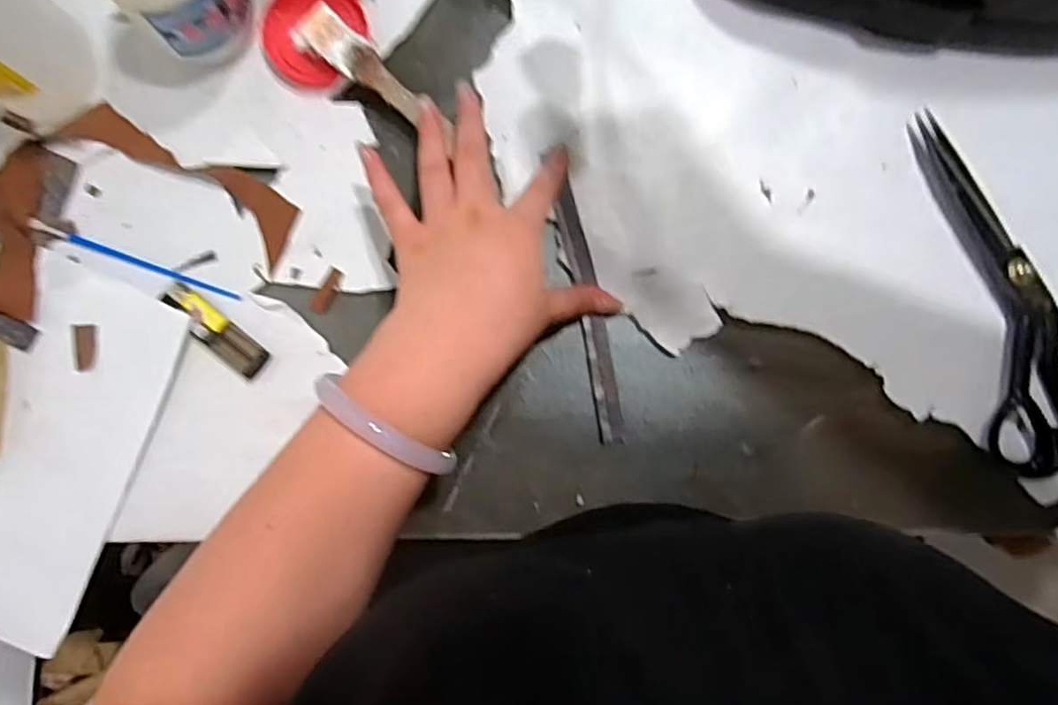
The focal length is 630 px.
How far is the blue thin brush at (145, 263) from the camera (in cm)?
42.3
